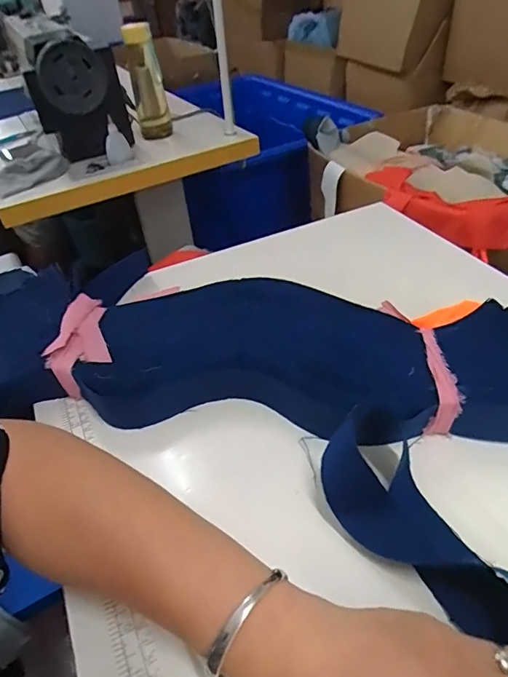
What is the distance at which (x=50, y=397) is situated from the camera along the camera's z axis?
43.2cm

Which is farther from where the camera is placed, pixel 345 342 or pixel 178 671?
pixel 345 342

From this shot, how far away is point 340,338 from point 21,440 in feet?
0.868

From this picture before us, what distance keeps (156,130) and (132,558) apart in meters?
0.990

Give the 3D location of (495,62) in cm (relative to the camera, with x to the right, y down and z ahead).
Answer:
(102.2, -116.4, 192.7)

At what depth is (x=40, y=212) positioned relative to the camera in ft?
2.743

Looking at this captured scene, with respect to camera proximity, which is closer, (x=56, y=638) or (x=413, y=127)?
(x=56, y=638)

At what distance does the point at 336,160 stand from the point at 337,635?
1.066 m

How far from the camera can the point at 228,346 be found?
42.0 centimetres

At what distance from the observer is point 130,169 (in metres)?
0.900

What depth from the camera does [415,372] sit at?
0.370m

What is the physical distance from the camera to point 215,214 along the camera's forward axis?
4.350 ft

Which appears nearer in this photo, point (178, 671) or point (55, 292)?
point (178, 671)

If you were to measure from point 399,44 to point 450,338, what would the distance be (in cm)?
222.0

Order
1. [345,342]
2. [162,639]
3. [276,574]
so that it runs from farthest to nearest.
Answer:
1. [345,342]
2. [162,639]
3. [276,574]

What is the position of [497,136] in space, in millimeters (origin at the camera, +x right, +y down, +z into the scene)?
(636, -528, 1193)

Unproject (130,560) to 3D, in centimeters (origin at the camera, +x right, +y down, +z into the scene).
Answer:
(-6.6, 11.8, 24.3)

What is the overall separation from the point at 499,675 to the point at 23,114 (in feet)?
4.907

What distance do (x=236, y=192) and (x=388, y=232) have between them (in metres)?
0.758

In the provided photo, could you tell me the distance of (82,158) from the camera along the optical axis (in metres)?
0.930

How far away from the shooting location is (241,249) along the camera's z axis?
0.616 m

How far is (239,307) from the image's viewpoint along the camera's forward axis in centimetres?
45.4

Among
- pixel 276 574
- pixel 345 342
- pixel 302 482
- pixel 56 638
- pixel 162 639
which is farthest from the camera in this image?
pixel 56 638
